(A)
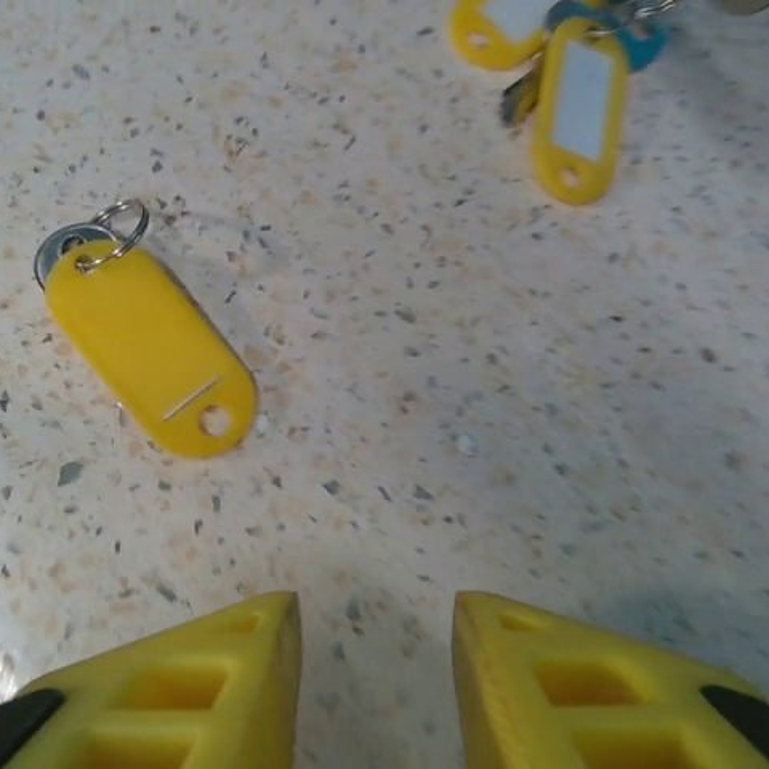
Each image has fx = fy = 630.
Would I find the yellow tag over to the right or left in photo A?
left
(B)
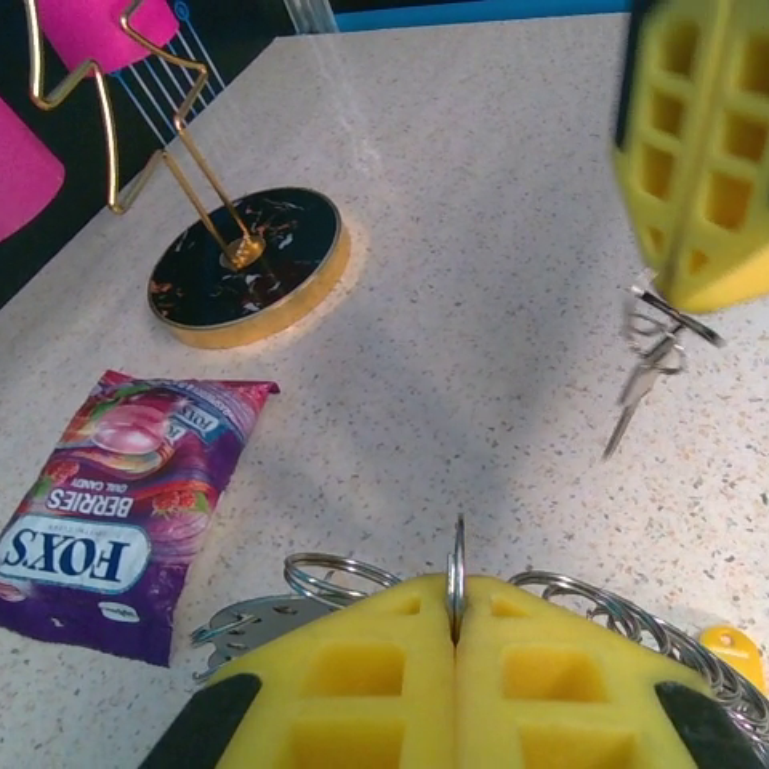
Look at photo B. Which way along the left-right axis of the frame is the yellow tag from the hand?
right
